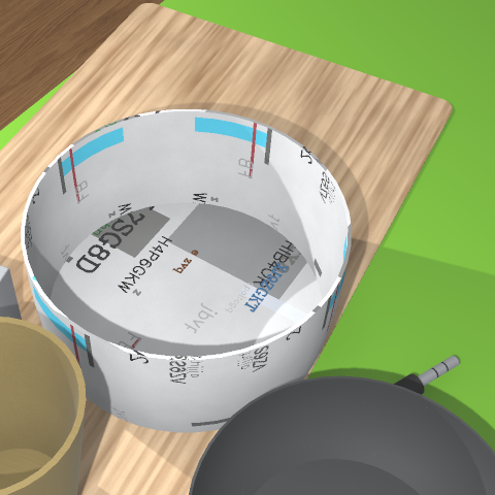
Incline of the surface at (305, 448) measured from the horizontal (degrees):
46
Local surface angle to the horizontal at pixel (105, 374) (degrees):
88
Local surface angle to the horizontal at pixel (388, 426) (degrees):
61
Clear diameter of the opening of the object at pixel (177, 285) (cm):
17
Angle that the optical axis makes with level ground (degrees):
51
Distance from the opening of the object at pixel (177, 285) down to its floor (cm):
8
